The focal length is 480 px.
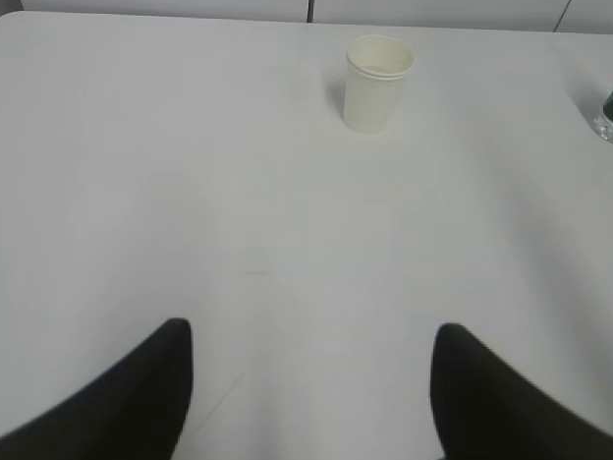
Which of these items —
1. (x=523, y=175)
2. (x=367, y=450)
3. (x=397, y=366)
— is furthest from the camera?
(x=523, y=175)

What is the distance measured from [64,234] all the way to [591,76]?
0.671 m

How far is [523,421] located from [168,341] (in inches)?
2.71

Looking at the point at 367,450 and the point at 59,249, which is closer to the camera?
the point at 367,450

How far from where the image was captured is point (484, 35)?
0.696 metres

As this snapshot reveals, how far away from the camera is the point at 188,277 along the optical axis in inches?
15.68

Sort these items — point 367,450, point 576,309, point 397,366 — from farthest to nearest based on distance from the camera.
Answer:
point 576,309 → point 397,366 → point 367,450

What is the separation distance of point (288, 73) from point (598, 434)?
572 mm

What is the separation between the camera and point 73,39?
600 mm

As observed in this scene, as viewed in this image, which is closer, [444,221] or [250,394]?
[250,394]

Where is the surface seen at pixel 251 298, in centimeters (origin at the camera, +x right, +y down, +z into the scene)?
(-4.4, 5.5, 39.1)

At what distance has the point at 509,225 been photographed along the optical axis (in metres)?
0.466

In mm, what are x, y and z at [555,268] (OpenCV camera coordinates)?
(223, 35, 437)

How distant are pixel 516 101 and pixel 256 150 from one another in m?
0.336

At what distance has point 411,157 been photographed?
0.516 metres

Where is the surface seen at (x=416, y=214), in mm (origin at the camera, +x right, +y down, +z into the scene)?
(106, -15, 465)

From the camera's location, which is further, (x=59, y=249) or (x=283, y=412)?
(x=59, y=249)

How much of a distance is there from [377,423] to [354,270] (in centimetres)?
12.5

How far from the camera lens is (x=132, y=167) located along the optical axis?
47.1cm

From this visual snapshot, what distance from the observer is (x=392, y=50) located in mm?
513

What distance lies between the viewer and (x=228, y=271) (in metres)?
0.405

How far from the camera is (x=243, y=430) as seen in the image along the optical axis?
1.078 ft

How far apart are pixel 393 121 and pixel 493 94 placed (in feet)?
0.494
